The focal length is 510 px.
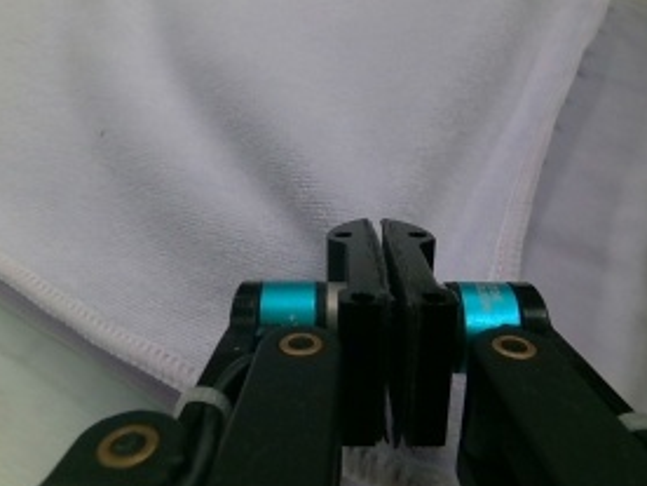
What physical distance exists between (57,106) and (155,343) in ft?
0.38

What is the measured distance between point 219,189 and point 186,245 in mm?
24

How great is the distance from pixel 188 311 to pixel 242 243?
29 millimetres

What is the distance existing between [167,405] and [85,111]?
12.5 centimetres

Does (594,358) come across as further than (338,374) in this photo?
Yes

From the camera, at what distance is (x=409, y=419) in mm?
85

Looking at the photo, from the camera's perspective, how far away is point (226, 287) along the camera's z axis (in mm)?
169

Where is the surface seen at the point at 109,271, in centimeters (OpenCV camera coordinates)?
(-7.2, 0.9, 17.1)

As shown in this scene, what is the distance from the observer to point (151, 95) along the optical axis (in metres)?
0.21

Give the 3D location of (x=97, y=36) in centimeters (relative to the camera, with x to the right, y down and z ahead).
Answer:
(-9.9, -9.1, 22.2)

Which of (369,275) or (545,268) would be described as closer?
(369,275)

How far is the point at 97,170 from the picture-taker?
0.627 ft

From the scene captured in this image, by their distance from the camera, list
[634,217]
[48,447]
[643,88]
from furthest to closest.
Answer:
1. [643,88]
2. [634,217]
3. [48,447]

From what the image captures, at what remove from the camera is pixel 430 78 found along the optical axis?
0.732ft

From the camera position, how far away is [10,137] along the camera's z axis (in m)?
0.20

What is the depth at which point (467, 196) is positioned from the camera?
0.20 m

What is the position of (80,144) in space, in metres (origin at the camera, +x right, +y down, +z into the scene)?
(-0.094, -0.038, 0.197)

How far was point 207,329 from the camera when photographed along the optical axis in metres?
0.16

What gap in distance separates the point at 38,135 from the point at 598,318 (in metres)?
0.22

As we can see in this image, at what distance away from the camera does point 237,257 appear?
0.568 ft

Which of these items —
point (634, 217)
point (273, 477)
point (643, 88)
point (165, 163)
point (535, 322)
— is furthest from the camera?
point (643, 88)

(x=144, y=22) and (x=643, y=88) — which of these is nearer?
(x=144, y=22)

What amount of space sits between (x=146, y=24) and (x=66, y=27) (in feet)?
0.12
